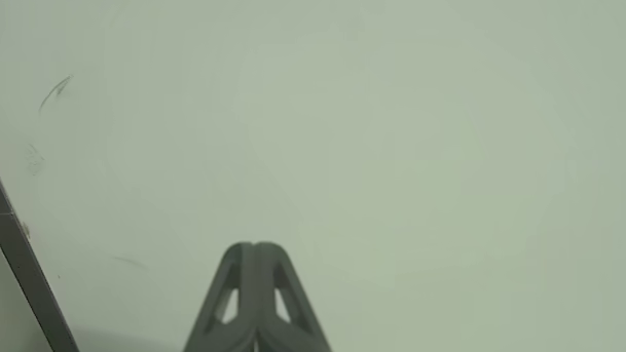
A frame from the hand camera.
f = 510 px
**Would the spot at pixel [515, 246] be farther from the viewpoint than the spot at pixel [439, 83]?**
yes

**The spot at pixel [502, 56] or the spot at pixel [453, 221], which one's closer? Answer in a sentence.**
That's the spot at pixel [502, 56].

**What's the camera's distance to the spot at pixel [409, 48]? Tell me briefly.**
0.535 m.

